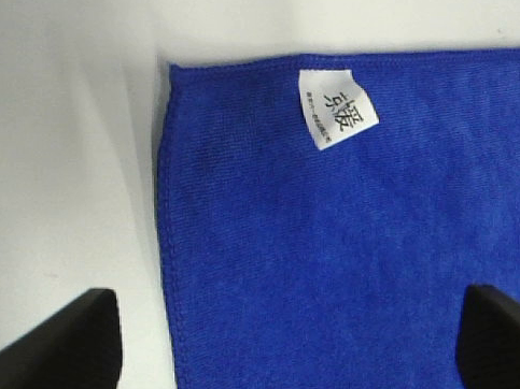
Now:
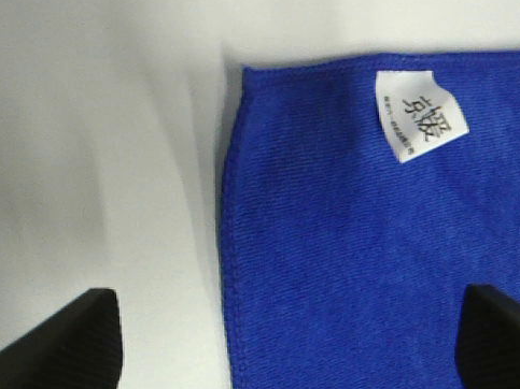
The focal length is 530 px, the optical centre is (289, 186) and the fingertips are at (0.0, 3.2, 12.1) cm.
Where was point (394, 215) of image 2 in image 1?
[321, 199]
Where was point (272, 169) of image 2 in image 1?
[205, 157]
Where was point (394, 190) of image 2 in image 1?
[319, 177]
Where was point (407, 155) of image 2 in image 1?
[325, 143]
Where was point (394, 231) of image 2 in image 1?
[321, 214]
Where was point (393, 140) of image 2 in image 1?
[314, 130]
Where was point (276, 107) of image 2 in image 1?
[206, 102]
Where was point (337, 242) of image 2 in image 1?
[268, 224]
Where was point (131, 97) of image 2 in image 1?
[70, 90]
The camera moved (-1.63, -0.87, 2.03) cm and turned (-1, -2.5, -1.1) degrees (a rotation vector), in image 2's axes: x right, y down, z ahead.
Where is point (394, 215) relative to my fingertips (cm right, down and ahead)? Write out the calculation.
Match in image 1: (321, 199)
Lens distortion: small
With the camera's turn undone = (321, 199) rotated by (1, 2.5, 1.1) degrees = (344, 191)
Disparity in x = 344 − 394 = -50 px
Pixels from centre = 344 − 289 = 55 px
Depth = (focal length × move right − pixels from centre × move ahead) / disparity = (530 × (-1.63) − 55 × 2.03) / (-50) = (-863.9 − 111.65) / (-50) = -975.55 / (-50) = 19.5 cm
Right of the camera = (x − centre x) × depth / focal length = (394 − 289) × 19.5 / 530 = 3.9 cm
Down from the camera = (y − centre y) × depth / focal length = (215 − 186) × 19.5 / 530 = 1.1 cm
From the fingertips = (right, down, depth) − fingertips = (3.9, 1.1, 19.5) − (0.0, 3.2, 12.1) = (3.9, -2.1, 7.4) cm
Is that point where the fingertips would close? no
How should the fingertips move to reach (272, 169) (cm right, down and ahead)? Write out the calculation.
Match in image 1: (205, 157)
Lens distortion: small
With the camera's turn undone = (205, 157) rotated by (1, 2.5, 1.1) degrees = (229, 147)
Disparity in x = 229 − 272 = -43 px
Pixels from centre = 229 − 289 = -60 px
Depth = (focal length × move right − pixels from centre × move ahead) / disparity = (530 × (-1.63) − (-60) × 2.03) / (-43) = (-863.9 − (-121.8)) / (-43) = -742.1 / (-43) = 17.3 cm
Right of the camera = (x − centre x) × depth / focal length = (272 − 289) × 17.3 / 530 = -0.6 cm
Down from the camera = (y − centre y) × depth / focal length = (169 − 186) × 17.3 / 530 = -0.6 cm
From the fingertips = (right, down, depth) − fingertips = (-0.6, -0.6, 17.3) − (0.0, 3.2, 12.1) = (-0.6, -3.8, 5.2) cm
Is that point where the fingertips would close? no
